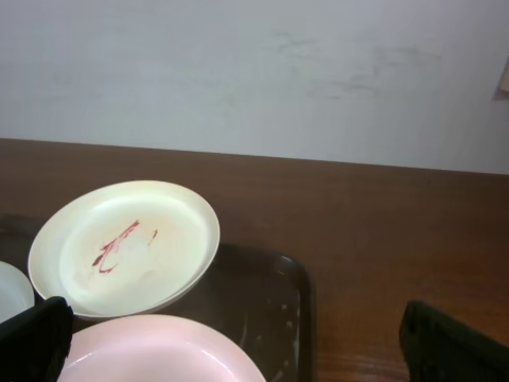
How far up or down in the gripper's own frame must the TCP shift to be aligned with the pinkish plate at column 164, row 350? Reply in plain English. For the arm to point straight at the pinkish plate at column 164, row 350, its up/down shift in the end effector's frame is 5.9 in down.
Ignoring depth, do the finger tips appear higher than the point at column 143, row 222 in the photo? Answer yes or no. No.
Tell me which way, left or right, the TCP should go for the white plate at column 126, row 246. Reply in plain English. To reach the white plate at column 126, row 246, the hand has to go left.
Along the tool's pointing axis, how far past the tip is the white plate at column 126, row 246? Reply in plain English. The axial distance from the jaws to the white plate at column 126, row 246 is 9.2 in.
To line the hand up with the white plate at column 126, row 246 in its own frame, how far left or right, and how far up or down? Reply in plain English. The sideways and vertical offset from the gripper's axis to the white plate at column 126, row 246 is 4.6 in left and 5.3 in down.
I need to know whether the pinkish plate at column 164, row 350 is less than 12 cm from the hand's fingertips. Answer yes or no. No.
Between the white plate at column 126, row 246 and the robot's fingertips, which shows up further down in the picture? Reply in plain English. In the picture, the robot's fingertips appear further down.
